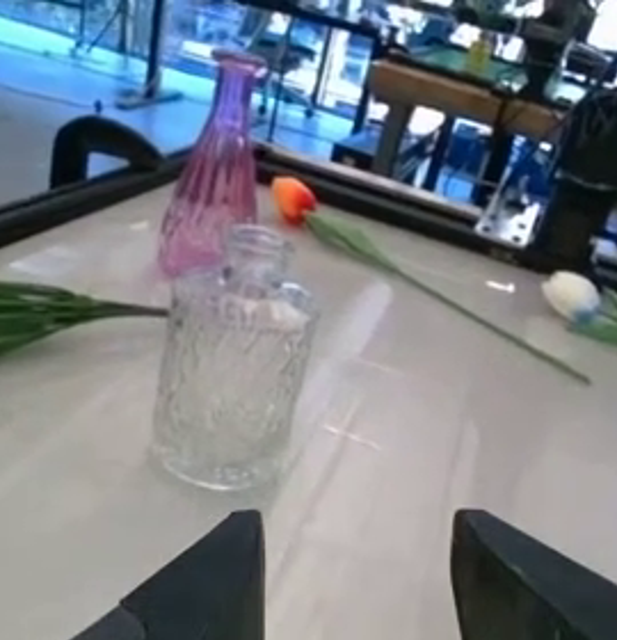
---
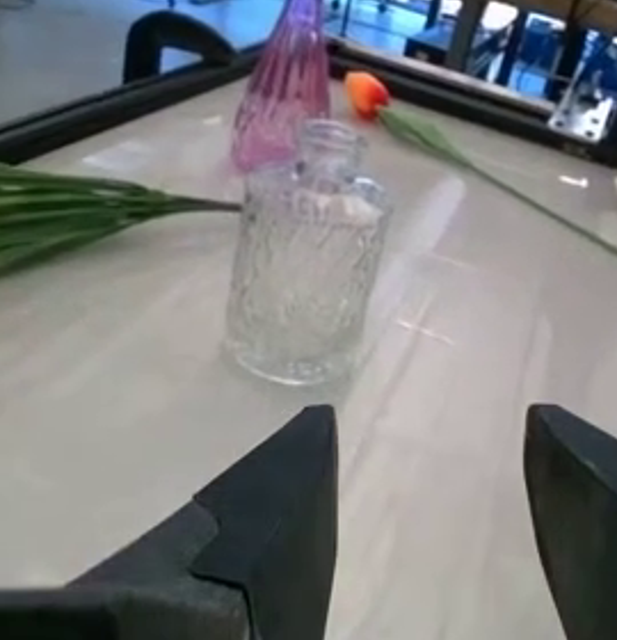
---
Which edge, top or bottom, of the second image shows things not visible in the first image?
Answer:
bottom
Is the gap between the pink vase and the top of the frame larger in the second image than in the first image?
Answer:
no
